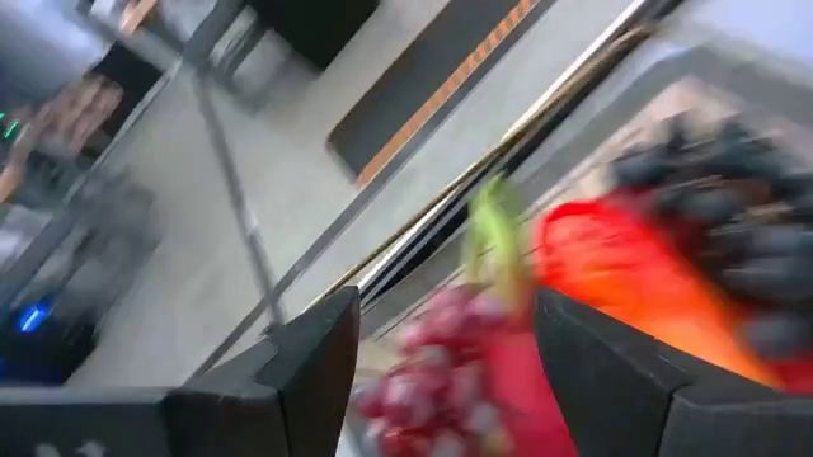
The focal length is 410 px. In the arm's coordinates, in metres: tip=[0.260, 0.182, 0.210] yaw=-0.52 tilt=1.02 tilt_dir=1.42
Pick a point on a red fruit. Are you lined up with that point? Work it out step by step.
Red fruit: at (597, 265)
Going straight down, the gripper lands at: (595, 413)
Gap right in the image ≈ 0.032 m
Gap up in the image ≈ 0.040 m
Image right, in the arm's axes = (cos(yaw), sin(yaw)) = (cos(-0.52), sin(-0.52)) = (0.868, -0.497)
Image up, in the arm's axes = (-sin(yaw), cos(yaw)) = (0.497, 0.868)
Move = gap right × image right + gap up × image up = 0.032 × (0.868, -0.497) + 0.040 × (0.497, 0.868) = (0.048, 0.019) m
Goal = tip + move = (0.260, 0.182) + (0.048, 0.019) = (0.308, 0.201) m
Distance to move = √(0.048² + 0.019²) = 0.052 m
Lined up (within 0.02 m)? 0.052 ≥ 0.02, so no
